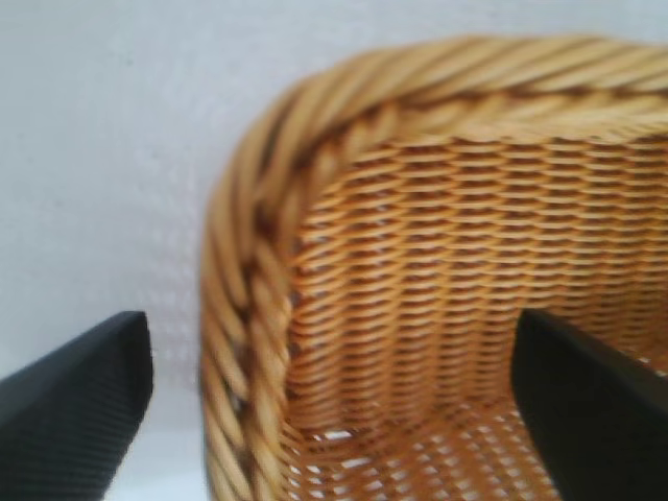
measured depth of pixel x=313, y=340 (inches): 7.5
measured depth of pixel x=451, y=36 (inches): 7.4
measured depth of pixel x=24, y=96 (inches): 5.8
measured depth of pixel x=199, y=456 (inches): 8.3
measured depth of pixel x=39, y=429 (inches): 3.2
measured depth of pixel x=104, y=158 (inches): 6.4
